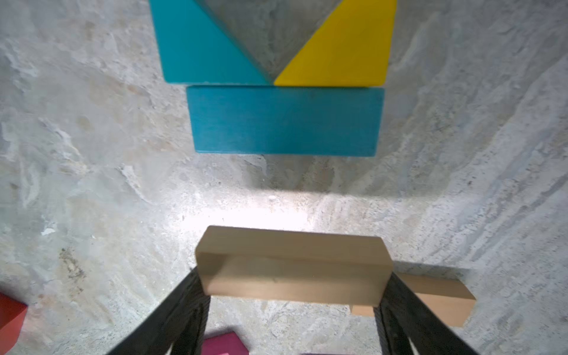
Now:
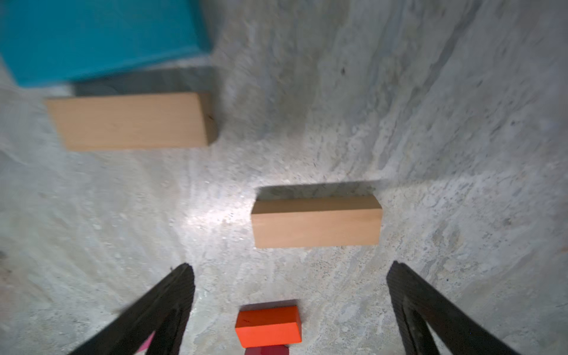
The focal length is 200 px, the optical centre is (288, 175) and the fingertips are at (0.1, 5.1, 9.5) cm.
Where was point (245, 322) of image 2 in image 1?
out of view
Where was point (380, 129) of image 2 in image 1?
[484, 230]
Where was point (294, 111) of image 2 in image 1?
[417, 204]
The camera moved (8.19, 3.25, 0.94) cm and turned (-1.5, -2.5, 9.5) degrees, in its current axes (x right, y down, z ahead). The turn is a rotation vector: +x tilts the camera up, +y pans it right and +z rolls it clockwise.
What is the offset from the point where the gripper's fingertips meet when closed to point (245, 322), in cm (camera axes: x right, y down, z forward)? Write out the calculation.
In image 1: out of view, so can't triangulate
Estimated depth ≈ 15.6 cm
Right of the camera ≈ -3.4 cm
Down from the camera ≈ 10.7 cm
From the fingertips = (right, down, depth) - fingertips = (-3.4, 10.7, 15.6) - (0.1, 5.1, 9.5) = (-3.5, 5.6, 6.1) cm
Between the fingers? no
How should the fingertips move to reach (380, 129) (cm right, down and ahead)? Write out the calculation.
In image 1: (484, 230)
Lens distortion: small
Corrected for the turn = (484, 230) rotated by (1.5, 2.5, -9.5) degrees = (507, 192)
Shift in x = 507 - 380 = 127 px
Pixels from centre = 507 - 288 = 219 px
Depth = (focal length × move right - pixels from centre × move ahead) / shift = (200 × 8.19 - 219 × 0.94) / 127 = (1638 - 205.86) / 127 = 1432.14 / 127 = 11.3 cm
Right of the camera = (x - centre x) × depth / focal length = (380 - 288) × 11.3 / 200 = 5.2 cm
Down from the camera = (y - centre y) × depth / focal length = (129 - 175) × 11.3 / 200 = -2.6 cm
From the fingertips = (right, down, depth) - fingertips = (5.2, -2.6, 11.3) - (0.1, 5.1, 9.5) = (5.1, -7.7, 1.8) cm
Between the fingers? no
